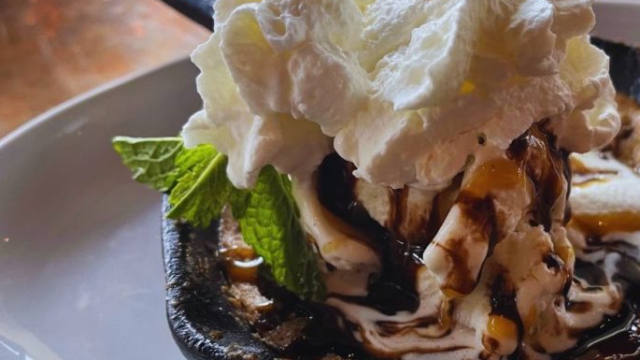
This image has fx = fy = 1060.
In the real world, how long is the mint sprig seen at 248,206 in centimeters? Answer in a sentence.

It's 7.1 cm long.

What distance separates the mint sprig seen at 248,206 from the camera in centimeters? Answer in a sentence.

It's 29.4 cm away.

